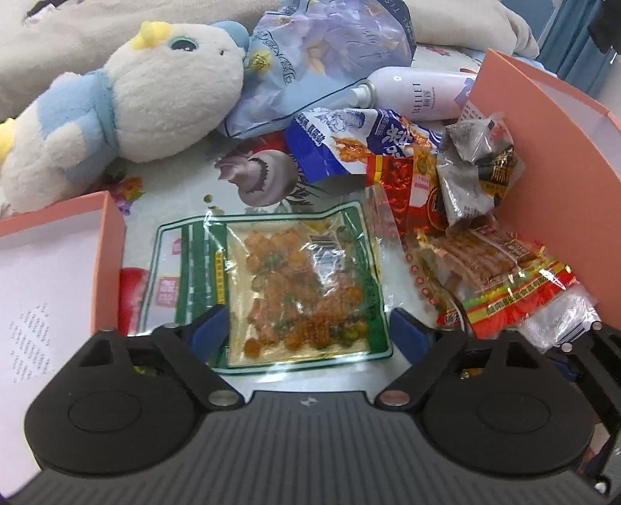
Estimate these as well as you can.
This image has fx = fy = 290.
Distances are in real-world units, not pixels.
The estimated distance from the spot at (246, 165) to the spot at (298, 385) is 0.164 m.
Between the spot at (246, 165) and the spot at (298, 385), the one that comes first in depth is the spot at (298, 385).
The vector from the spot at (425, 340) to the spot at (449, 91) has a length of 0.251 m.
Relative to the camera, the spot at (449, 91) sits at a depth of 0.237 m.
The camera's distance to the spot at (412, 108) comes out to 0.236 m.
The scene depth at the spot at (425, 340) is 0.102 m.
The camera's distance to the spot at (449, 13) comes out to 0.399 m.
